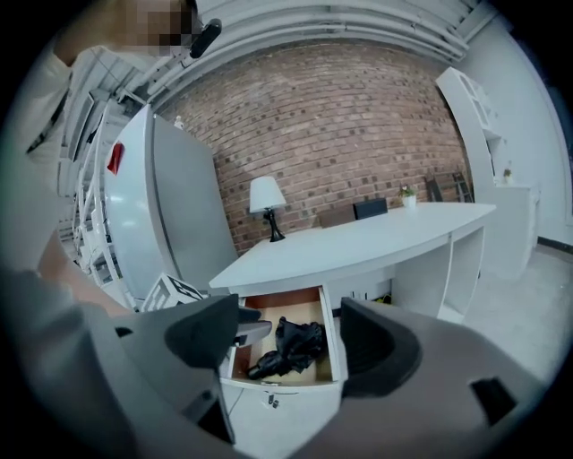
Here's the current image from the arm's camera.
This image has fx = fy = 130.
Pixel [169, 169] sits 45 centimeters from the camera.
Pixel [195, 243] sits 55 centimeters from the camera.
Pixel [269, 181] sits 70 centimeters from the camera.
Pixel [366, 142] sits 76 centimeters from the camera.
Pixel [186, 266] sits 46 centimeters from the camera.
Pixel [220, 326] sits 6 centimeters from the camera.
